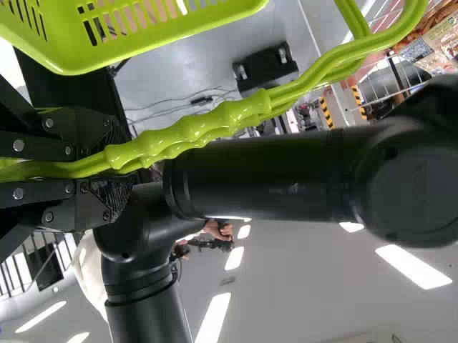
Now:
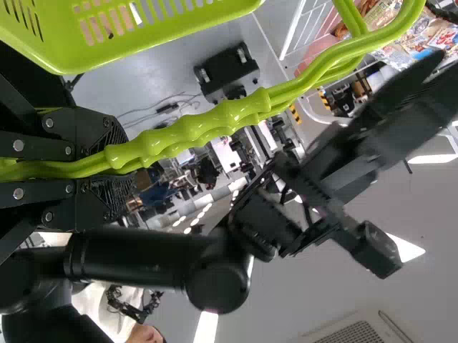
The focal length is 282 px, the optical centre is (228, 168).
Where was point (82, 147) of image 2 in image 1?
on the gripper
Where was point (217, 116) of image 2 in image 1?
moved
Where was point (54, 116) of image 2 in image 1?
on the gripper
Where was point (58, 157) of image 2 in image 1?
on the gripper
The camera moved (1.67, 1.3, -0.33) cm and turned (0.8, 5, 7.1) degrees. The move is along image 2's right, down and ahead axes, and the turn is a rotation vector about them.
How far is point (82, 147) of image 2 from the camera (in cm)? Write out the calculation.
In image 1: it moves with the camera, so can't triangulate
Estimated depth ≈ 16.7 cm
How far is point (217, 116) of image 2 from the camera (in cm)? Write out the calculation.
In image 1: it moved, so can't triangulate
Estimated depth ≈ 15.3 cm
